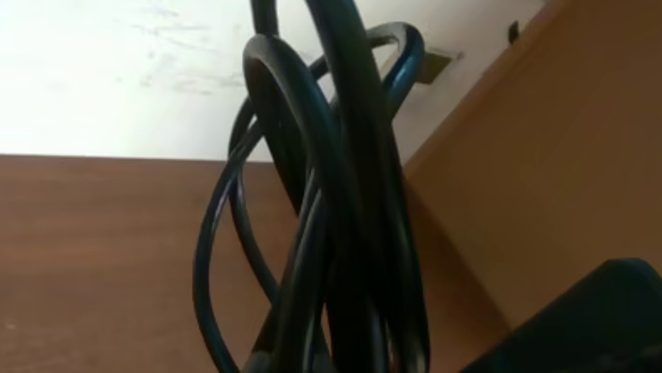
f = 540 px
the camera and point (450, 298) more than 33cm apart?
Yes

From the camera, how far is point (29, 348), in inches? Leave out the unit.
17

